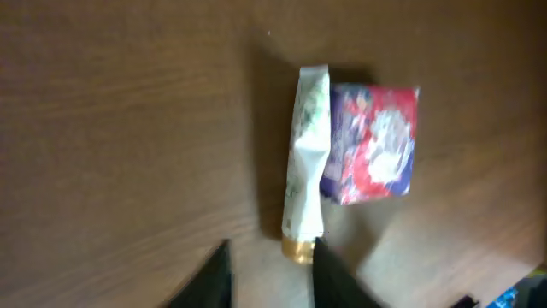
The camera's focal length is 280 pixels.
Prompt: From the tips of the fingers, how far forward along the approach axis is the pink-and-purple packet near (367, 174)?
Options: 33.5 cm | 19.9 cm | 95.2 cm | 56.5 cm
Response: 19.9 cm

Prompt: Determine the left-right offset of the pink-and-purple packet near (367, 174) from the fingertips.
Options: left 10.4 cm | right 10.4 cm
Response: right 10.4 cm

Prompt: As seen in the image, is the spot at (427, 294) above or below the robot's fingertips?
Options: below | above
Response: below

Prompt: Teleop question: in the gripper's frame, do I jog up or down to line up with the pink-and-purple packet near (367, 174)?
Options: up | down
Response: down

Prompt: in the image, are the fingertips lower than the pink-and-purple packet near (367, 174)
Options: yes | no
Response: yes

